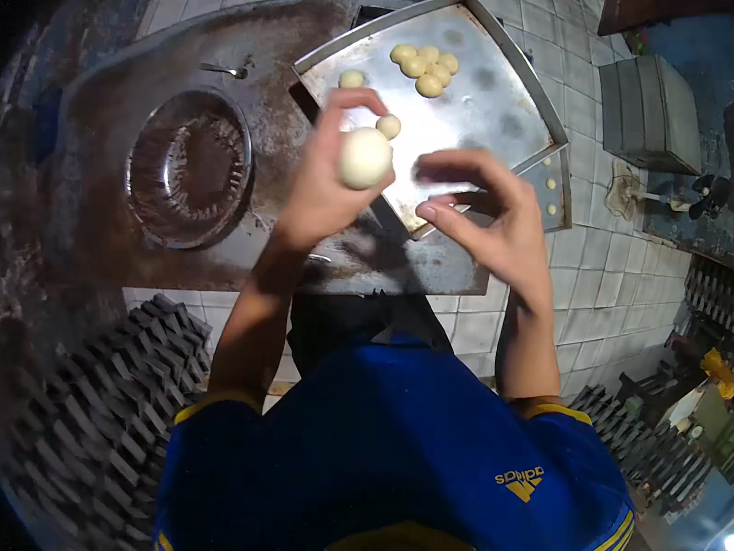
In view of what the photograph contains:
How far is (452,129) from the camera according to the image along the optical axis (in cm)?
54.6

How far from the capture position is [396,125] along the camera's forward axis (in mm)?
524

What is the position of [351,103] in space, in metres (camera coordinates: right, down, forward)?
(-0.014, -0.128, 0.186)

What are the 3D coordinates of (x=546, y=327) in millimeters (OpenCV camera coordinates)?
(194, 57, 263)

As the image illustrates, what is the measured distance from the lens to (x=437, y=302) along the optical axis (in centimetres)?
155.3

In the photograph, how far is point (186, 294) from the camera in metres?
1.46

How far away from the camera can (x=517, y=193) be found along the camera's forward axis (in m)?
0.19

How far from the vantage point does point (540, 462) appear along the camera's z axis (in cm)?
18.3

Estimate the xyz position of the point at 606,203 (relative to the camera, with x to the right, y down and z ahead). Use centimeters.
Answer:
(162.7, -51.0, 139.8)

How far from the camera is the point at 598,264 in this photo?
1523mm

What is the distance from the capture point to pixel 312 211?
235 mm

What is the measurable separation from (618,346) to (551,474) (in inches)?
106.55

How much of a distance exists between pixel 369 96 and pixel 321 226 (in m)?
0.12

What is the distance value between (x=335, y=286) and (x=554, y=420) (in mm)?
547

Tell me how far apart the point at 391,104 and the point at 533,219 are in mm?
458

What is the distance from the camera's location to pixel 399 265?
687 mm
